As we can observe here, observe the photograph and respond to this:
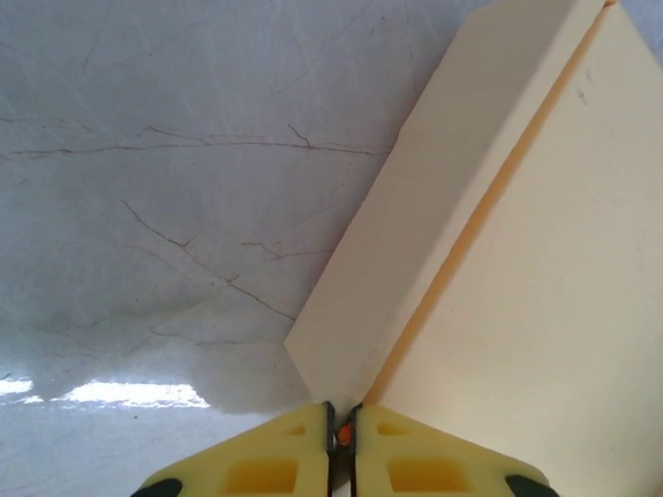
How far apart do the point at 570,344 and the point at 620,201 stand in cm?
3.7

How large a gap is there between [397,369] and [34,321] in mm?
78

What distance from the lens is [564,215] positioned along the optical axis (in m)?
0.099

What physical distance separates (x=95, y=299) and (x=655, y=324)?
14.7 centimetres

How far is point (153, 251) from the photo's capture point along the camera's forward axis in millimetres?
104

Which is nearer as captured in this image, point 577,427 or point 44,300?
point 44,300

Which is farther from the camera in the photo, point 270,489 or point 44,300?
point 44,300

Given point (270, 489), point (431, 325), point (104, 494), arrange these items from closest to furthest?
point (270, 489) < point (431, 325) < point (104, 494)

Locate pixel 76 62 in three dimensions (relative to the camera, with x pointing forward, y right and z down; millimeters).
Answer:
(90, -50, -37)

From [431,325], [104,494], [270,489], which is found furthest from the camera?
[104,494]

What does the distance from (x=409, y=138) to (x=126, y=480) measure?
0.113 m

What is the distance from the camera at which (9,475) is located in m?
0.102

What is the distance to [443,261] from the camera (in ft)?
0.288

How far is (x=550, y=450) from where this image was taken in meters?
0.120

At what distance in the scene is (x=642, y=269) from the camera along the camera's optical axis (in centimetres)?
11.6

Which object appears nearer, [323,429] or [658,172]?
[323,429]

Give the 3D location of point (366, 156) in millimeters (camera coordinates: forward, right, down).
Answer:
(122, 9, -25)

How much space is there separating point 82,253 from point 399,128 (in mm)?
84

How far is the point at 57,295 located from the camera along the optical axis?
9.8 cm

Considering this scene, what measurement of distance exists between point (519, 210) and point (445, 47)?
0.057m

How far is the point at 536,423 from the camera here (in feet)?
0.376

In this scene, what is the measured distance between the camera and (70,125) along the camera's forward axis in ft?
0.301

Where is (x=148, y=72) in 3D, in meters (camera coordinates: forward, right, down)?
(0.096, -0.038, -0.037)
